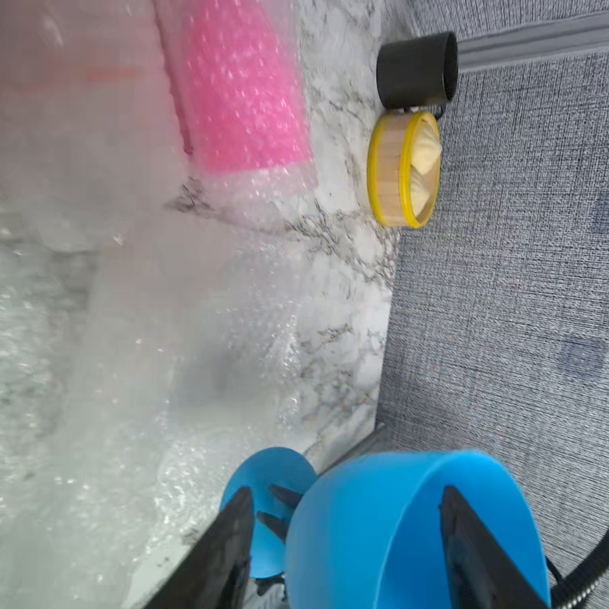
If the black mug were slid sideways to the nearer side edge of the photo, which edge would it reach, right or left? right
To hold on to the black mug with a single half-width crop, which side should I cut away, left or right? left
